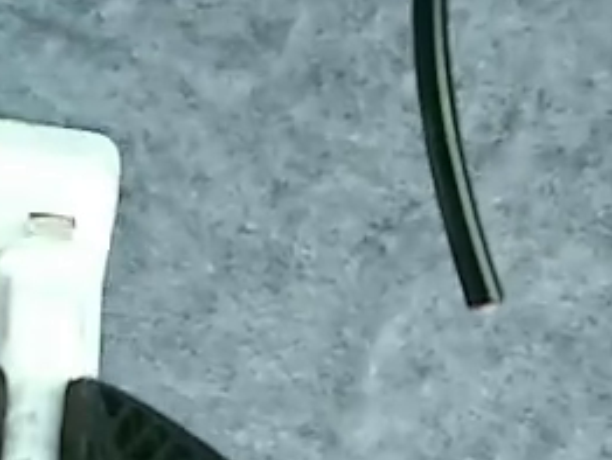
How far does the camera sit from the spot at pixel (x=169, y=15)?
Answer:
180 mm
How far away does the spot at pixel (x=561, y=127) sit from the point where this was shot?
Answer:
191 mm
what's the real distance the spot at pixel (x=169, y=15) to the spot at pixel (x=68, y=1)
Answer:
18 mm
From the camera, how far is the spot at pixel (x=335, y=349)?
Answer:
207 mm
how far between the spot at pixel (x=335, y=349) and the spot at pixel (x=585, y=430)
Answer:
50 mm
